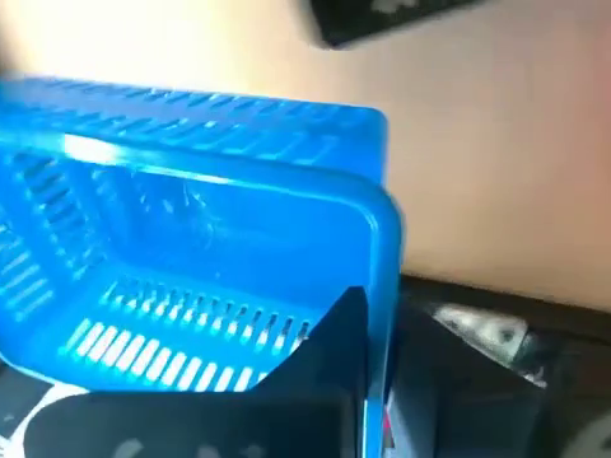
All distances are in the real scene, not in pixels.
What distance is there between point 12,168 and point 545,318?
0.27 meters

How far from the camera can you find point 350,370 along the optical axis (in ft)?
0.20

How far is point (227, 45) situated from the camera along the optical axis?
0.20m

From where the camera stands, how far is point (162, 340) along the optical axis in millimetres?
173

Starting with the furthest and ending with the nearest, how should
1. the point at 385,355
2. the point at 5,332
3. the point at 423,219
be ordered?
the point at 423,219, the point at 5,332, the point at 385,355

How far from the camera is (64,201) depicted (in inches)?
6.69

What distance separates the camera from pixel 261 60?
20.2 centimetres

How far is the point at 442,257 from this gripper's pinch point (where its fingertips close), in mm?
152

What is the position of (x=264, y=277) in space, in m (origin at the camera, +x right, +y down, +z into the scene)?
(-0.017, 0.021, 0.179)

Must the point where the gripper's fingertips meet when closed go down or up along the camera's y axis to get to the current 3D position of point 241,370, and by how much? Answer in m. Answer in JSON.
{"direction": "down", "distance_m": 0.036}

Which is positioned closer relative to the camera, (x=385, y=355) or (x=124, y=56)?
(x=385, y=355)

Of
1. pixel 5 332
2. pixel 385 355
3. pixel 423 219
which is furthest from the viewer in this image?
pixel 423 219

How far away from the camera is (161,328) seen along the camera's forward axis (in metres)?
0.17

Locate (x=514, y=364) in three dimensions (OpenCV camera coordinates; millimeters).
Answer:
(123, 80, 232)

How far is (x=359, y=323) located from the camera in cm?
8.1

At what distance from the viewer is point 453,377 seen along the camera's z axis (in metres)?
0.06

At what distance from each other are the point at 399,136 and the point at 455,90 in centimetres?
3.5

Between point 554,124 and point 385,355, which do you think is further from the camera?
point 554,124

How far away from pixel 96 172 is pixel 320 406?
16.8 cm

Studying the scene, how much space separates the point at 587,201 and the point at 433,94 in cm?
9.4

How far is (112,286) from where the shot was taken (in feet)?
0.62

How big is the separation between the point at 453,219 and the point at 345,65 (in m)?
0.10

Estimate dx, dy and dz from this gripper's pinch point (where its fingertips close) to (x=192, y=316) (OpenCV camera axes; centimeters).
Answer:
(-6.5, 1.7, 7.0)

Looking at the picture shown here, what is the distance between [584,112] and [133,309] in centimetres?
21.3

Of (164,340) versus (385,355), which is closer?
(385,355)

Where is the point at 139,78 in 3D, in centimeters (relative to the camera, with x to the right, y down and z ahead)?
(-9.0, -8.2, 23.0)

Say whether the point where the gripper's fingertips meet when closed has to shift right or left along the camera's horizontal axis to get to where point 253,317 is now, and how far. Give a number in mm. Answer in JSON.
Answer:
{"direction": "left", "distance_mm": 39}
